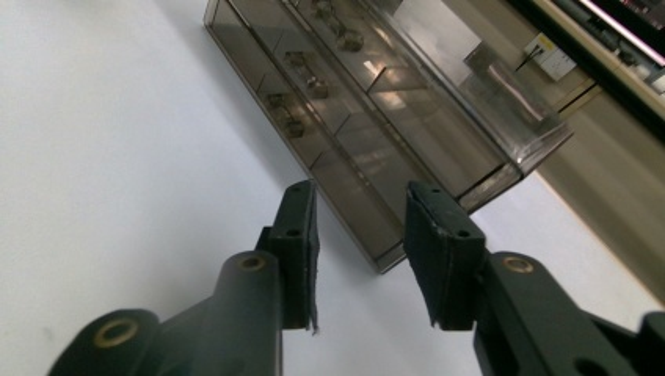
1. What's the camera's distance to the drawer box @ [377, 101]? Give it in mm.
Seen from the camera, the drawer box @ [377, 101] lies at a depth of 178 mm.
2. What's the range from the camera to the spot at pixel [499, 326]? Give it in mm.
From the lens, the spot at pixel [499, 326] is about 66 mm away.
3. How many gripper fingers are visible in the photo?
There are two gripper fingers.
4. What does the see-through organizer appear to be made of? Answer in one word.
Plastic
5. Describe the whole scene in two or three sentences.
A smoky, see-through organizer with compartments sits on a plain white surface, tilted across the view. Two dark gripper fingers reach in from the bottom of the photo. In the upper right corner, there is a beige background with a white wall fitting and part of what looks like a shelf or desk.
